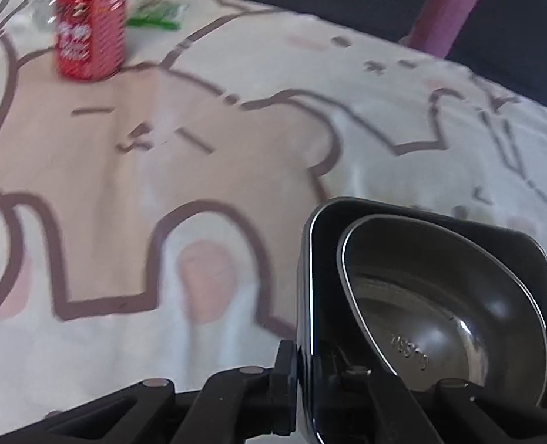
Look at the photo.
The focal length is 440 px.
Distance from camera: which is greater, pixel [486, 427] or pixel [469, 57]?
Pixel [469, 57]
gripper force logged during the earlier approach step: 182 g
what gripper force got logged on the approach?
182 g
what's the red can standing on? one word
tablecloth
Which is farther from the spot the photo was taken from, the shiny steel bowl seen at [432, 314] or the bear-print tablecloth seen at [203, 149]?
The bear-print tablecloth
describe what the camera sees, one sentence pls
A gripper is at a shiny metal bowl over a pale cloth with brown cartoon outlines, with a red can and a green item near the top left.
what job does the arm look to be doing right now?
handling a metal bowl
